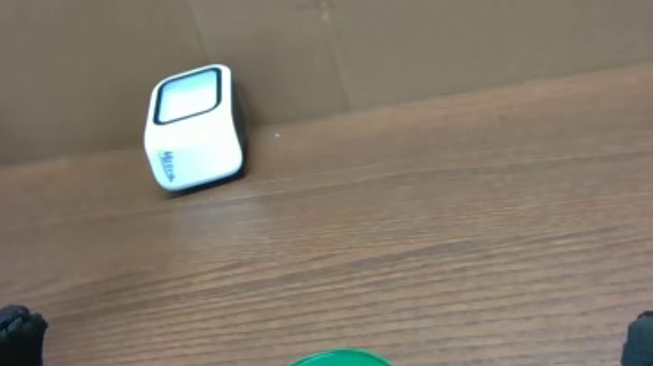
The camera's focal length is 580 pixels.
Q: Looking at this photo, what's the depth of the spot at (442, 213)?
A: 439 mm
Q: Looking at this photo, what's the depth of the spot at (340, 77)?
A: 638 mm
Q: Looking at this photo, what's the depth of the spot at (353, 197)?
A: 493 mm
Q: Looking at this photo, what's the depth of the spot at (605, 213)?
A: 385 mm
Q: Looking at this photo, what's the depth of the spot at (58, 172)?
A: 737 mm
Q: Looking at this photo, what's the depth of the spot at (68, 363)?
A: 414 mm
